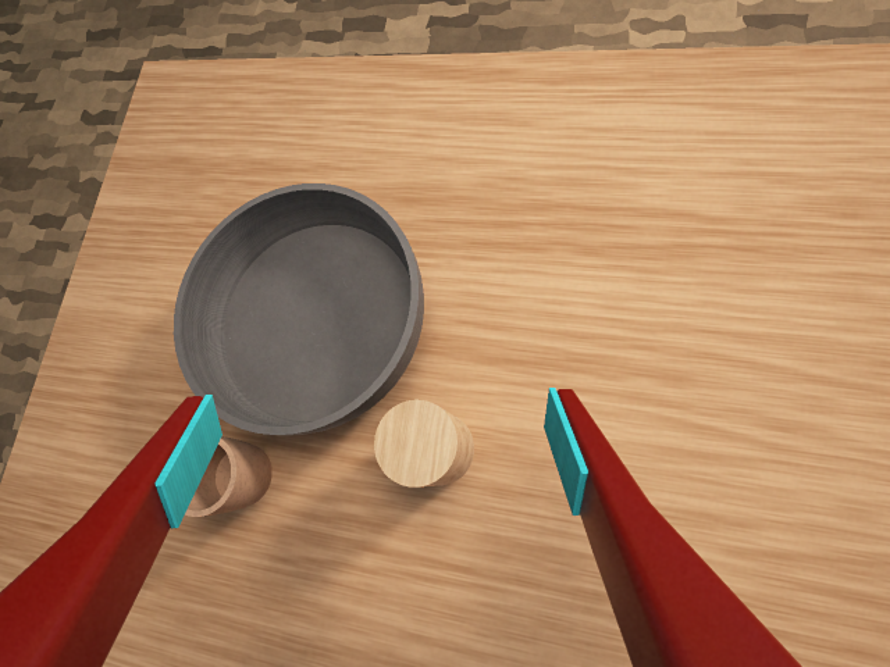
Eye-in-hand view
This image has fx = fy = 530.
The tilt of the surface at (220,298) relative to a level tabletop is 73°.
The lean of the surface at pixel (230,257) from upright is 12°.
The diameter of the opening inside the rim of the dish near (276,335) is 109 millimetres.
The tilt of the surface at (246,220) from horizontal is 85°.
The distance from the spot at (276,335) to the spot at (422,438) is 103 millimetres.
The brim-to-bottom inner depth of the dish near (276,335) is 26 millimetres.
